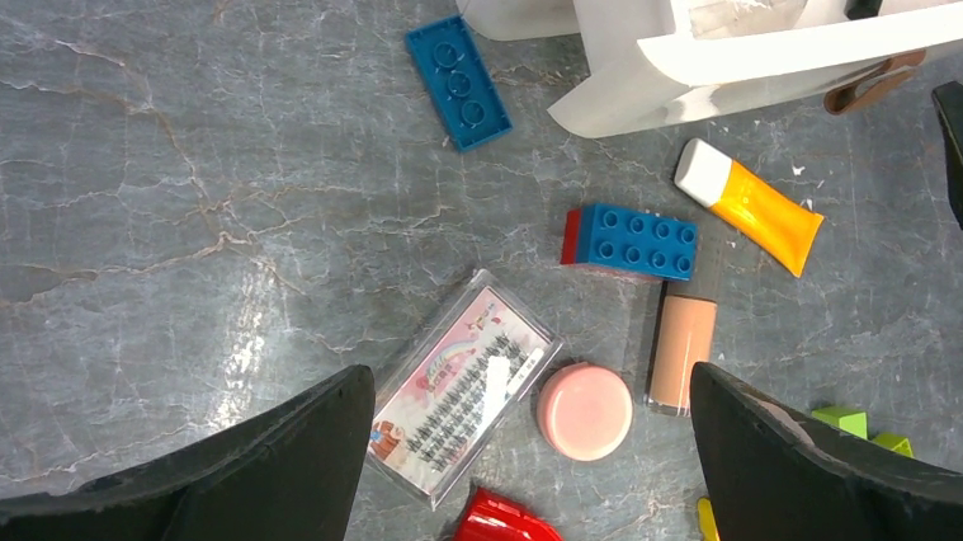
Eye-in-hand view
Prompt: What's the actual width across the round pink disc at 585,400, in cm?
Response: Approximately 5.7 cm.

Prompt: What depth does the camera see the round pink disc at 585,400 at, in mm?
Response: 311 mm from the camera.

